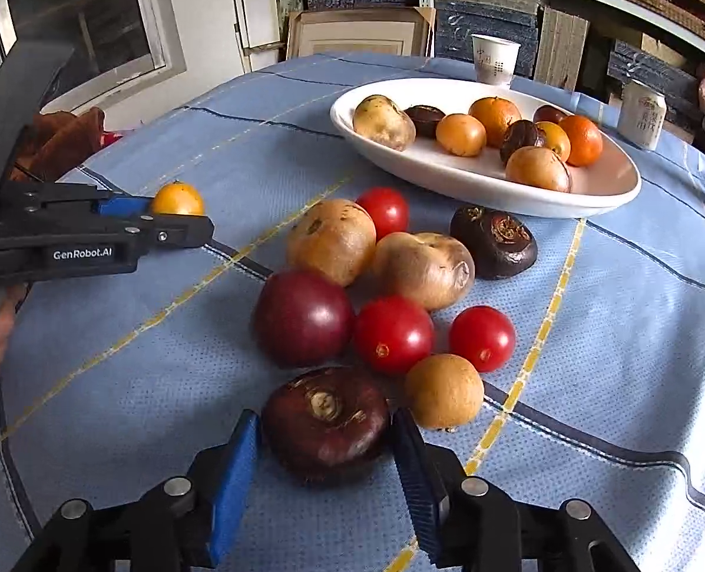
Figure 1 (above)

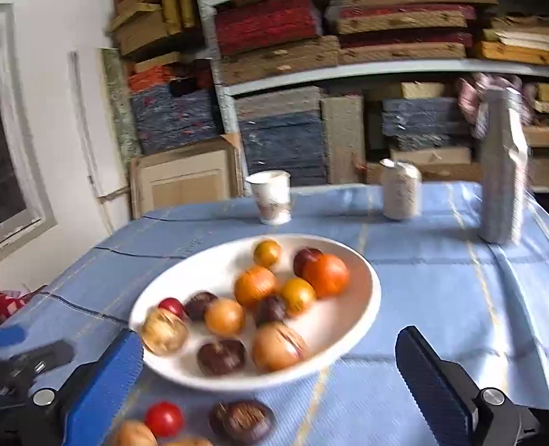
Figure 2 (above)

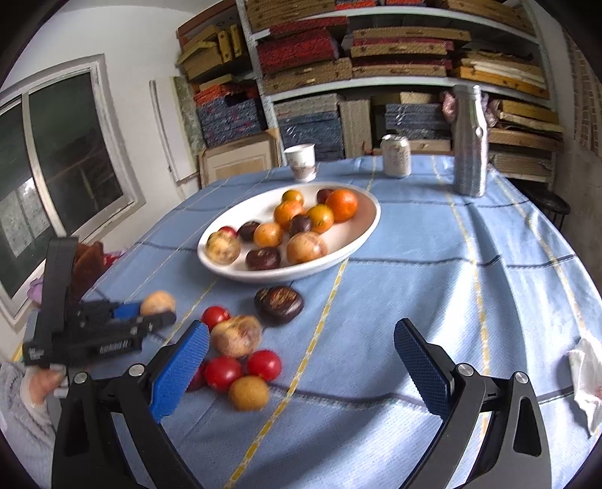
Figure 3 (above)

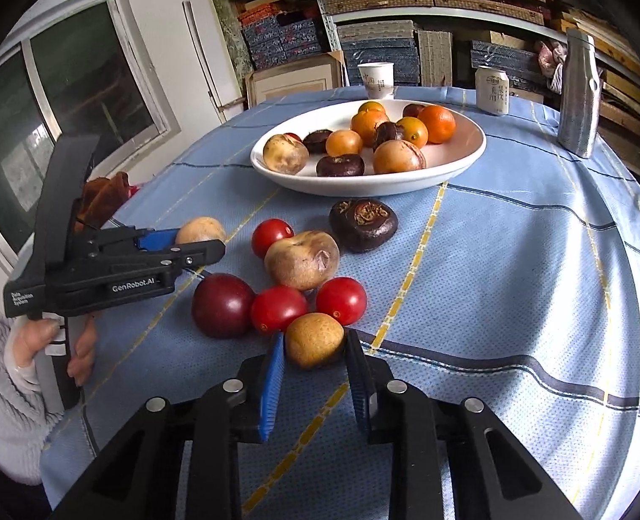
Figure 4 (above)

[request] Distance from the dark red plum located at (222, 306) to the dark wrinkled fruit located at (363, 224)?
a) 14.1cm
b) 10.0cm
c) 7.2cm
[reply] b
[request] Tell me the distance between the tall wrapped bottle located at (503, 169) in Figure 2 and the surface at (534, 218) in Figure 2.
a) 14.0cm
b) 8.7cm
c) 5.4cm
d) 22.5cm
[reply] a
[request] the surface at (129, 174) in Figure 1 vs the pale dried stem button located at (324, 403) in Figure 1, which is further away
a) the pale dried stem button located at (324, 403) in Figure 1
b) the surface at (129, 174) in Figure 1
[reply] b
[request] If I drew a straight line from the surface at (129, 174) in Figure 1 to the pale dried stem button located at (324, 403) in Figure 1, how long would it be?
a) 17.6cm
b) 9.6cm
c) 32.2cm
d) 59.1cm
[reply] c
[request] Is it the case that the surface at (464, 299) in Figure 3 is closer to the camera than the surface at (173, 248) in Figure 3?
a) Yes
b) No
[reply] a
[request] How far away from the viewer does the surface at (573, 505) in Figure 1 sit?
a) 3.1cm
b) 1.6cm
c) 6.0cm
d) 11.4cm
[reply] c
